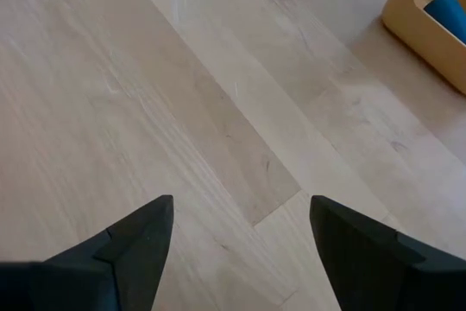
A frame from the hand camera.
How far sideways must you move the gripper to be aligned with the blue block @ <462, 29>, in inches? 8.8 to the right
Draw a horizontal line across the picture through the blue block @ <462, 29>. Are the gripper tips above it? nope
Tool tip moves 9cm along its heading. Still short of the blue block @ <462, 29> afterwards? yep
